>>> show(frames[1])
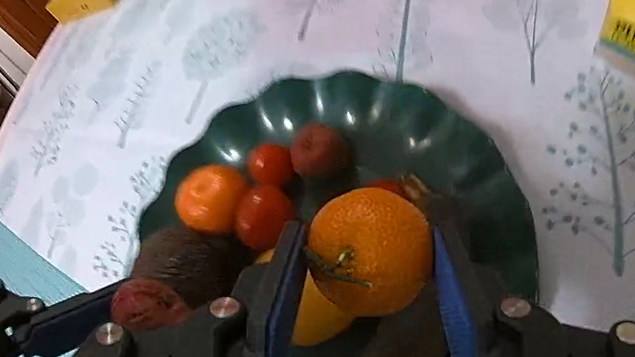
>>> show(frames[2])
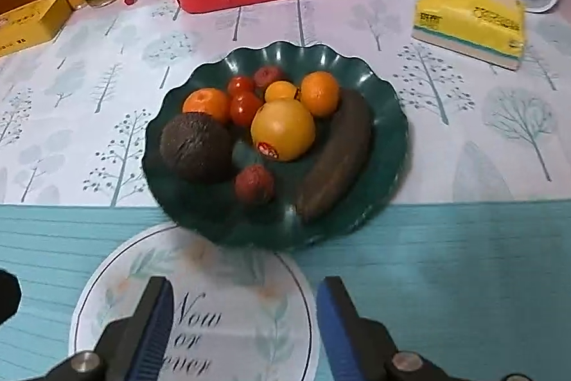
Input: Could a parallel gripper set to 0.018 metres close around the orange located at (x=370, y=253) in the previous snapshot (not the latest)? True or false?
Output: false
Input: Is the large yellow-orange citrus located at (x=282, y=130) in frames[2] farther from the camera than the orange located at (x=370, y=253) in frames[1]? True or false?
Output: true
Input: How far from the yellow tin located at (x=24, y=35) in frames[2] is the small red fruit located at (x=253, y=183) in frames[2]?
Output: ~0.563 metres
